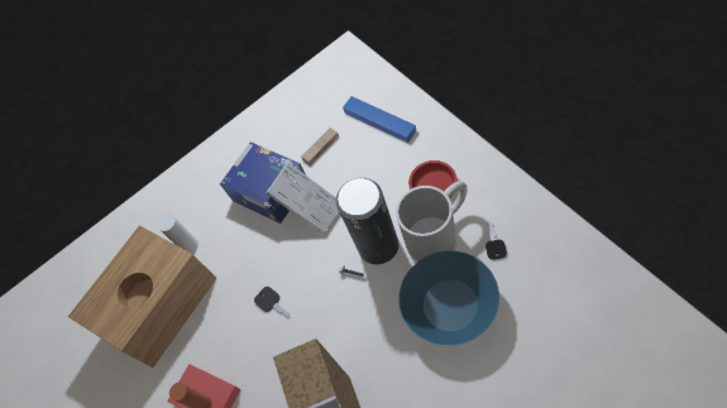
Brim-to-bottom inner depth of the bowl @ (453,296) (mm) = 28
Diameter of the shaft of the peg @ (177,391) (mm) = 19
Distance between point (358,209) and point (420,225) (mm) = 146
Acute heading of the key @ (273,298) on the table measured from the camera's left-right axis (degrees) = 41
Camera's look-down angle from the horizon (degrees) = 60
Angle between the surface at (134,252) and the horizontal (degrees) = 0
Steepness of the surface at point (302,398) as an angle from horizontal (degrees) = 0
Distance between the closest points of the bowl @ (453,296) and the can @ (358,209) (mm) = 38
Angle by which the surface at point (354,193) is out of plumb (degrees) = 90
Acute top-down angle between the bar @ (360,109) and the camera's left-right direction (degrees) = 34
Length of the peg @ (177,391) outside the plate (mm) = 69
